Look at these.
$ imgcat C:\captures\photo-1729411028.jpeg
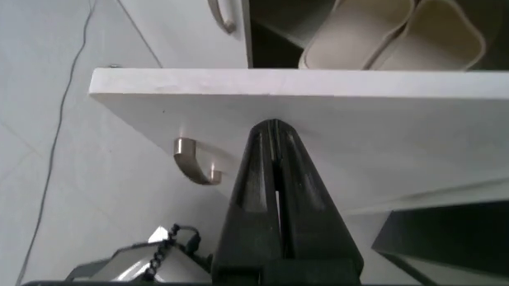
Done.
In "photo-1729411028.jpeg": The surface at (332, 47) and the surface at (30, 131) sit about 1.187 m from each other.
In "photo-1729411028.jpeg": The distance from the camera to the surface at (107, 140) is 1.021 m.
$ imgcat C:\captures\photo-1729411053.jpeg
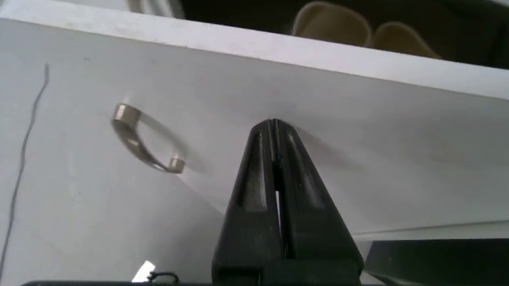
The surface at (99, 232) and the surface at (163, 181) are 0.263 m apart.
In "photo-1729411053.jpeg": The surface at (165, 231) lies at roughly 0.885 m from the camera.
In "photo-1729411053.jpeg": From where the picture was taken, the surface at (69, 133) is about 1.018 m away.
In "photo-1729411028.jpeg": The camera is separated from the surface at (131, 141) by 1.012 m.
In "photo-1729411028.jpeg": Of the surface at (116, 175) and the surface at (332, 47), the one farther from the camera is the surface at (116, 175).
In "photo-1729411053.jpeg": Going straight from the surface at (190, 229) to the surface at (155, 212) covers 0.134 m.
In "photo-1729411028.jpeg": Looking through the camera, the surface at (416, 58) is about 0.378 m away.
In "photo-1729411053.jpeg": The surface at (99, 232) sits 0.894 m from the camera.
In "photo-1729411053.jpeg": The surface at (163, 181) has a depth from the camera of 0.937 m.
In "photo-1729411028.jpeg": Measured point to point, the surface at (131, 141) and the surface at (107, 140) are 0.096 m apart.
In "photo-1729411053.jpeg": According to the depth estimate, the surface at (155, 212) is 0.906 m from the camera.
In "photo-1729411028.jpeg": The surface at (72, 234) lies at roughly 0.908 m from the camera.
